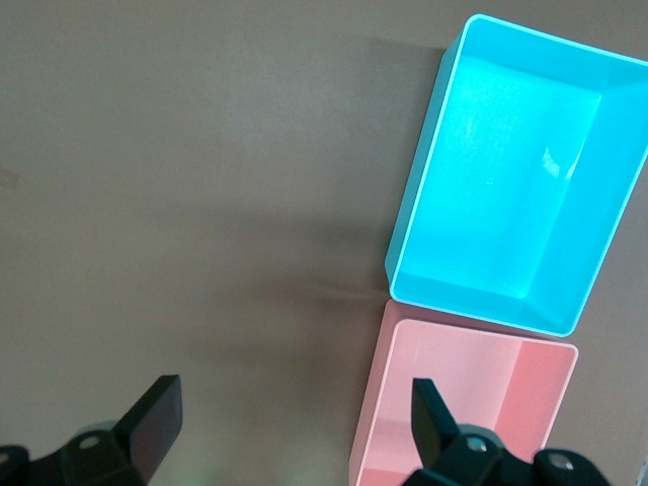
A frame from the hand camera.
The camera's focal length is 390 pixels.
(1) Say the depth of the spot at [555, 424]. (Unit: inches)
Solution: Around 25 inches.
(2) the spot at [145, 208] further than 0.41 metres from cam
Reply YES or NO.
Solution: YES.
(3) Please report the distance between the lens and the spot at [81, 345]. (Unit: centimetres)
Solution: Around 58 centimetres.
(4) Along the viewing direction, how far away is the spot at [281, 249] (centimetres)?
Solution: Around 55 centimetres.
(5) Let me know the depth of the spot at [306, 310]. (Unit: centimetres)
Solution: Around 57 centimetres.
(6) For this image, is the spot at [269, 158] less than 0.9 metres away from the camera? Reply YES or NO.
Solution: YES.
